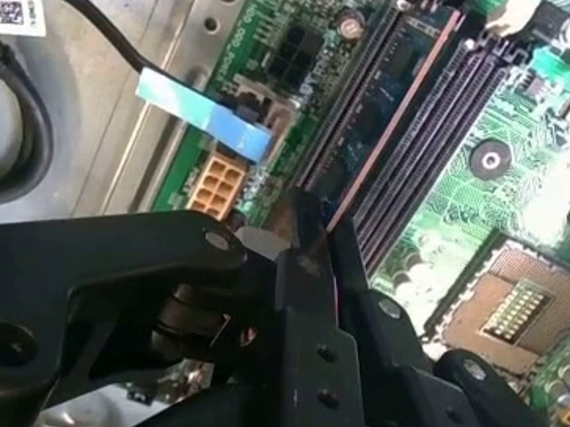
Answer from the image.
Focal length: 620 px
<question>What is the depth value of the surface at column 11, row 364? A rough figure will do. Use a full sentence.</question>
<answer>The camera is separated from the surface at column 11, row 364 by 7cm.</answer>
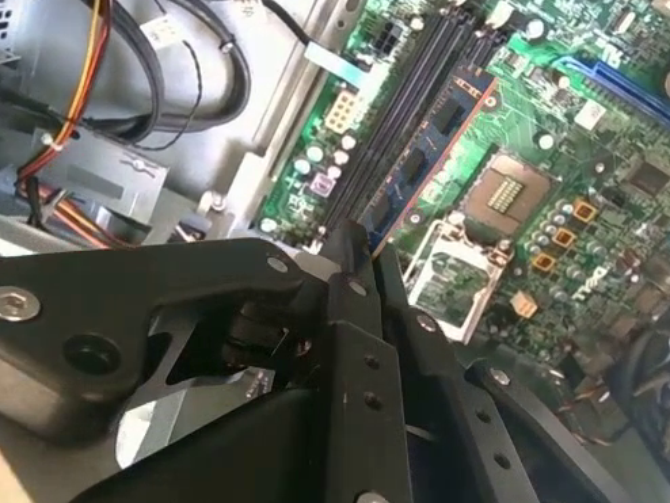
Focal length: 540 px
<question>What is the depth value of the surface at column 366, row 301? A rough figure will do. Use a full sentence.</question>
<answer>The camera is separated from the surface at column 366, row 301 by 12cm.</answer>
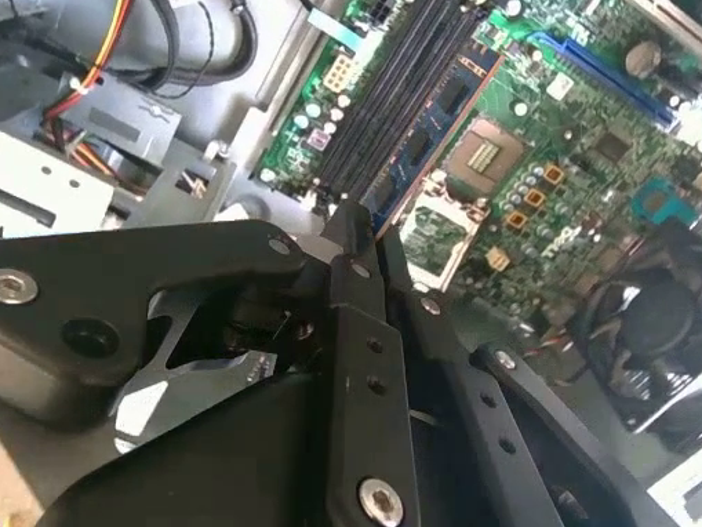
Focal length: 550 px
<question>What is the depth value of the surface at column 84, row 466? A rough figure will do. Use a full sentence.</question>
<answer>The camera is separated from the surface at column 84, row 466 by 6cm.</answer>
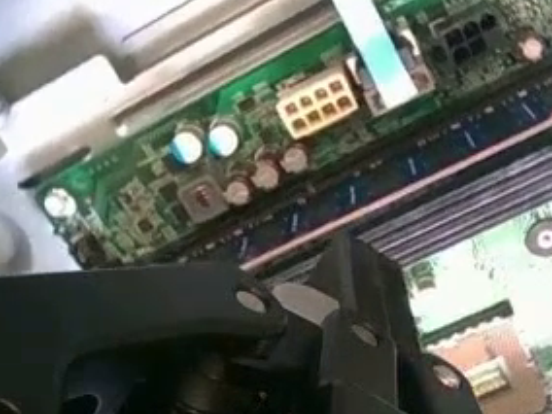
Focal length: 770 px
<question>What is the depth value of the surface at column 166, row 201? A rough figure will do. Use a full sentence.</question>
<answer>The camera is separated from the surface at column 166, row 201 by 22cm.</answer>
